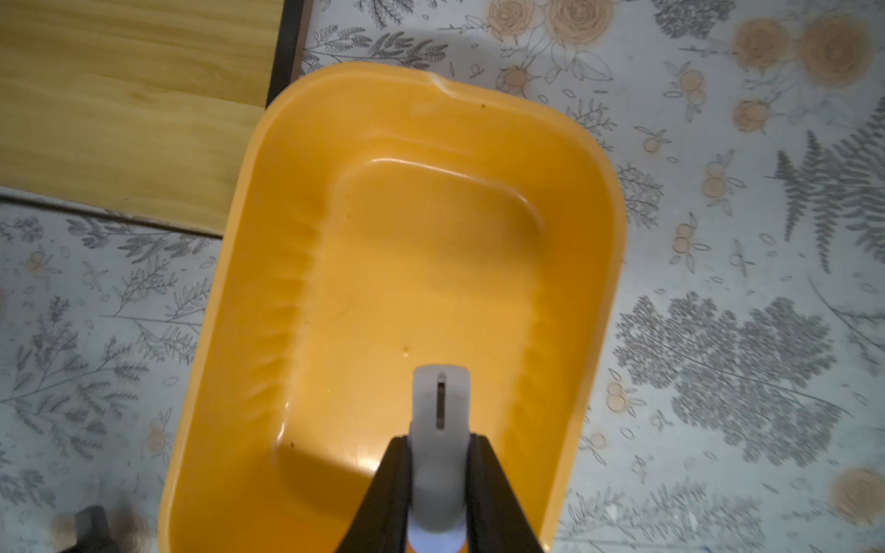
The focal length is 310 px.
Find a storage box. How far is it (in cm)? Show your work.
Position in the image: (588, 181)
Endpoints: (211, 292), (593, 383)
Apparent size = √((593 - 211)² + (383 - 292)²) = 393 px
Real size ≈ 16.6 cm
Distance = focal length · real size / apparent size = 310 · 16.6 / 393 = 13.1 cm
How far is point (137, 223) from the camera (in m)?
0.212
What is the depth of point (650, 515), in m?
0.184
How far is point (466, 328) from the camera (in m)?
0.191
